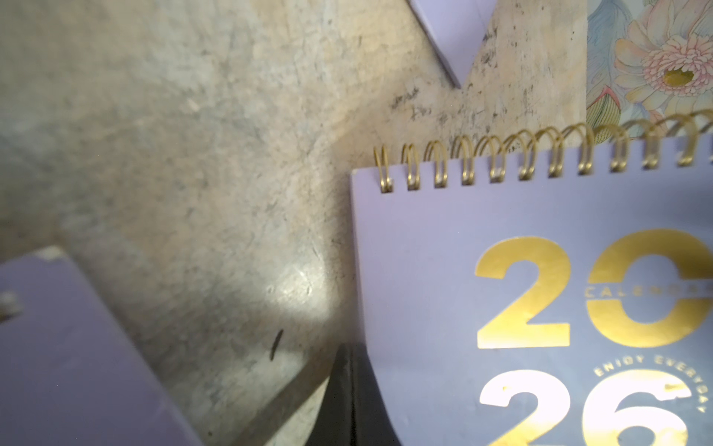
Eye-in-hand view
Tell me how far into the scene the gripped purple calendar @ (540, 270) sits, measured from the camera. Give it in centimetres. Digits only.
8.0
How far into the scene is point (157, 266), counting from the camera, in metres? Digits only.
0.061
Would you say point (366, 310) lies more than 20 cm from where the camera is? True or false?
False
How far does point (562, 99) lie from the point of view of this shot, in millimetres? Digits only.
236
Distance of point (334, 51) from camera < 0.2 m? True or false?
True
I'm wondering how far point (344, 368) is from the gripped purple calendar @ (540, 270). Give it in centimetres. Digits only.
6.9
